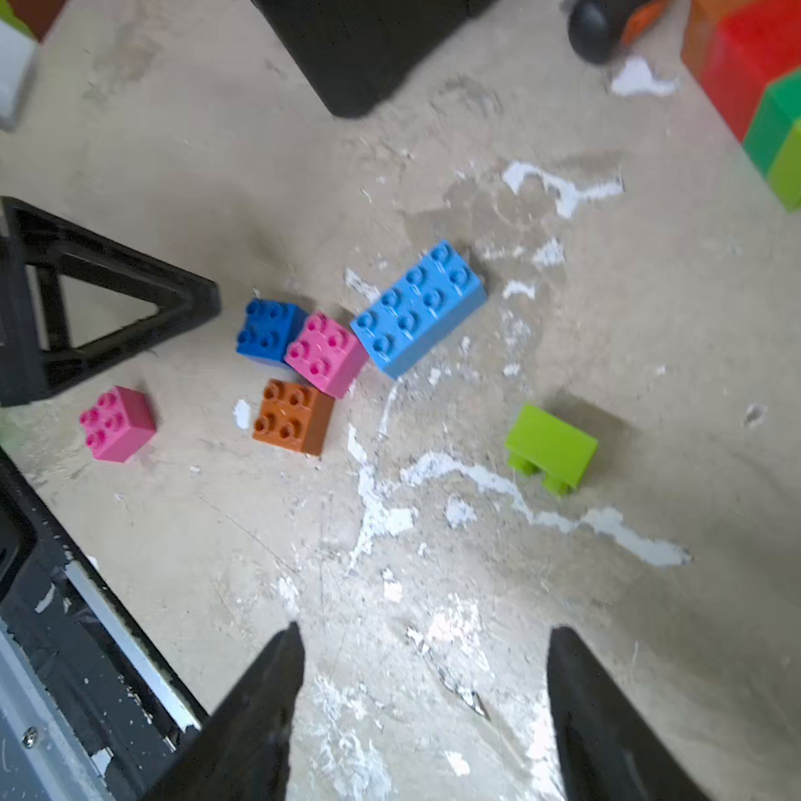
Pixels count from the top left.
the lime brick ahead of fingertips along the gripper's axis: 88 millimetres
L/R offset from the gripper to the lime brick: 48 millimetres right
